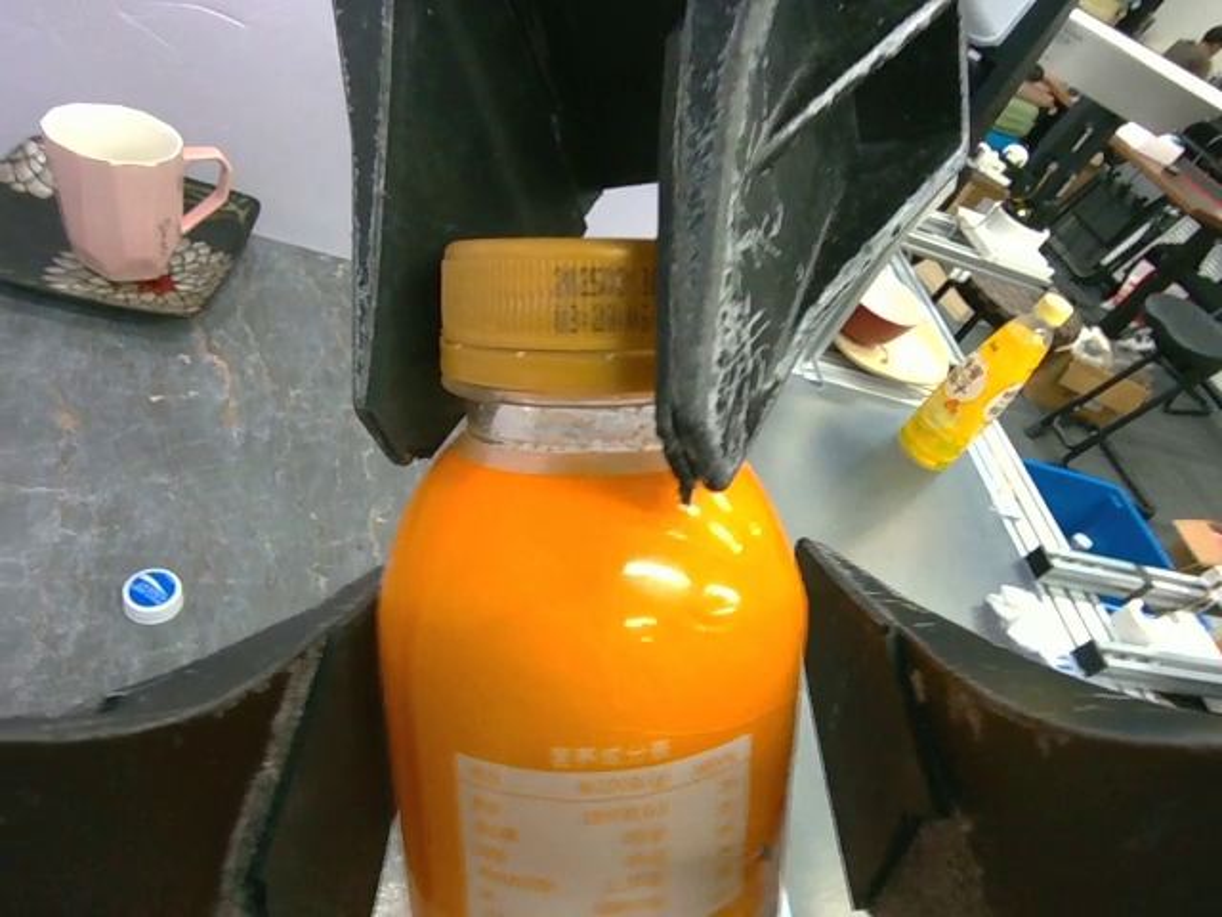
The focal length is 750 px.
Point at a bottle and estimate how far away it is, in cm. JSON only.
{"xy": [592, 639], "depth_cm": 8.2}
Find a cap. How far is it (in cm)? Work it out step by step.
Pixel: (554, 316)
Edges: (548, 239), (548, 392)
Apparent size = 392 - 239 = 153 px
True size ~ 1.7 cm
Distance from the camera = focal length * true size / apparent size = 750 * 1.7 / 153 = 8.3 cm
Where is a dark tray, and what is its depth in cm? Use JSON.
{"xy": [41, 266], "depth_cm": 56.6}
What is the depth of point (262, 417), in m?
0.565
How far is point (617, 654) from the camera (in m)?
0.082
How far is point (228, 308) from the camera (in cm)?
62.6
